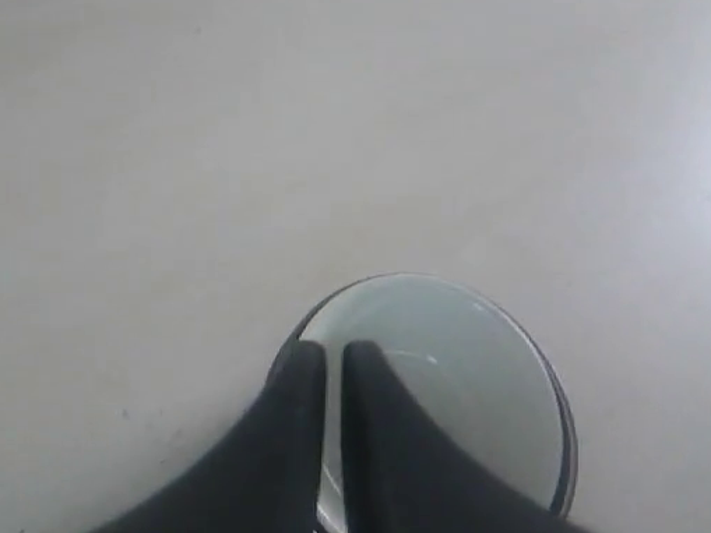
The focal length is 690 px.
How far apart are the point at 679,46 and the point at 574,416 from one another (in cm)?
38.8

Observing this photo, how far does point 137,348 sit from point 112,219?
0.271ft

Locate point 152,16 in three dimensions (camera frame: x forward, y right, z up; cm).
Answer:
(48.6, -14.5, 17.9)

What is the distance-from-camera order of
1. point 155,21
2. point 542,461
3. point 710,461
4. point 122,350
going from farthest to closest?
point 155,21 > point 710,461 > point 122,350 > point 542,461

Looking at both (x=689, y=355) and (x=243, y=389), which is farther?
(x=689, y=355)

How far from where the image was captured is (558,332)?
440 millimetres

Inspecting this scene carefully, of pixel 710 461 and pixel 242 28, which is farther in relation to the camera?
pixel 242 28

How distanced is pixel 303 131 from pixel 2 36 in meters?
0.20

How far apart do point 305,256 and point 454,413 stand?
0.434ft

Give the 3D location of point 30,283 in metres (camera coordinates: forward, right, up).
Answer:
(0.371, -0.175, -0.009)

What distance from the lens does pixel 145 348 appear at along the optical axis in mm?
369

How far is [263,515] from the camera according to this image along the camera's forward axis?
0.216 feet

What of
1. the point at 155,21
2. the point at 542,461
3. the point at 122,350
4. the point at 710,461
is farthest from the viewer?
the point at 155,21

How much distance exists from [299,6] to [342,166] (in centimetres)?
15.4

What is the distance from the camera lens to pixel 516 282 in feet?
1.48

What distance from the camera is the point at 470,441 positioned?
348 mm

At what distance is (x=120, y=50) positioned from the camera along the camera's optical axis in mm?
464

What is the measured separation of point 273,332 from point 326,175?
121 millimetres

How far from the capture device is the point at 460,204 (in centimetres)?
47.0

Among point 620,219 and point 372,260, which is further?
point 620,219

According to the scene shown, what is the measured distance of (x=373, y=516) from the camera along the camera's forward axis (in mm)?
78

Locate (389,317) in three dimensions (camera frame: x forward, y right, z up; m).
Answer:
(0.351, 0.017, -0.026)

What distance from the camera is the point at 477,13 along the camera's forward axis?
576 mm
